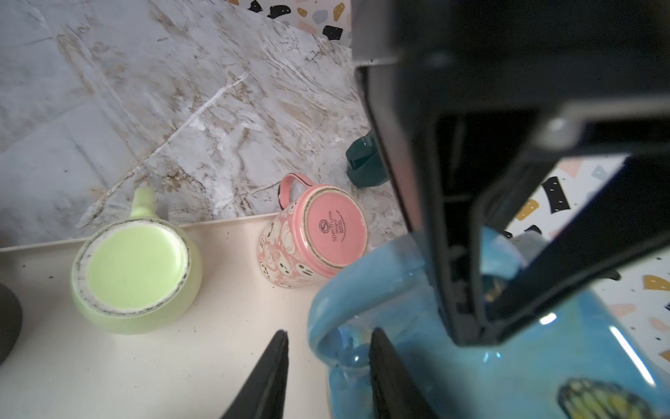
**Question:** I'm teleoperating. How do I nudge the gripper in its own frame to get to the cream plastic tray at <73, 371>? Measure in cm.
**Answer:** left by 20 cm, down by 10 cm and forward by 5 cm

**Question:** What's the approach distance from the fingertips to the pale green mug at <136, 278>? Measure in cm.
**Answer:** approximately 5 cm

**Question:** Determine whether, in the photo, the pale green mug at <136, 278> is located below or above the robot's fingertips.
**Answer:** above

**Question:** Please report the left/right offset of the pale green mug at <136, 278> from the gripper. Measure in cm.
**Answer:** left by 12 cm

